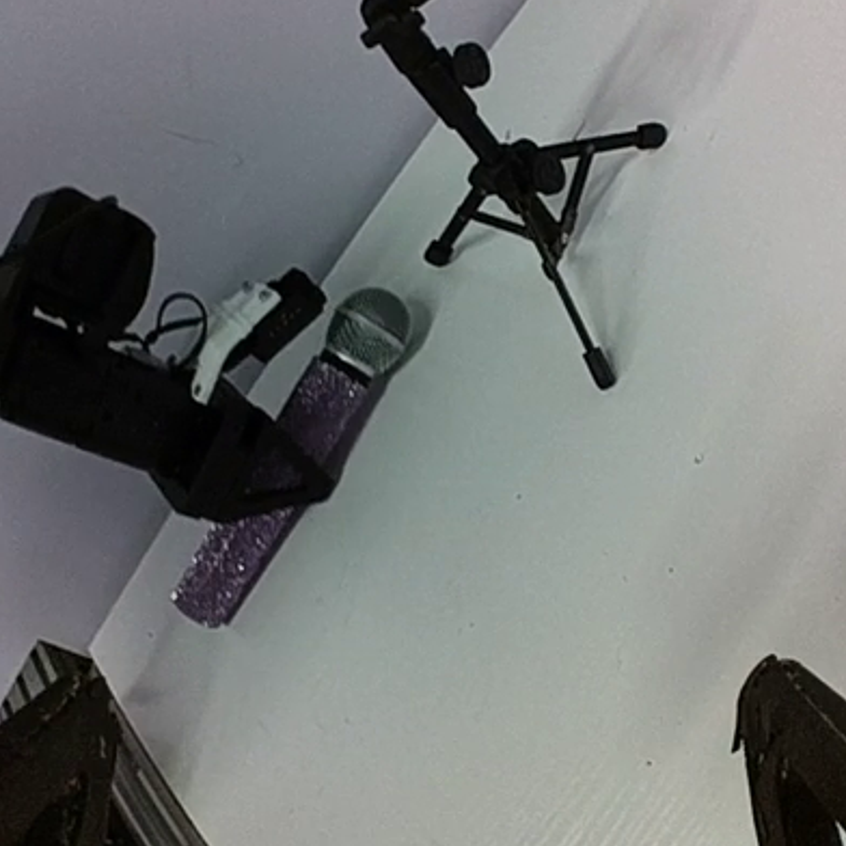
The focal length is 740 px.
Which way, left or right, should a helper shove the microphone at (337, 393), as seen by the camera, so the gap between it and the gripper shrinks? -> right
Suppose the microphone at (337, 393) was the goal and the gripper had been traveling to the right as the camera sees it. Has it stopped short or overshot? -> overshot
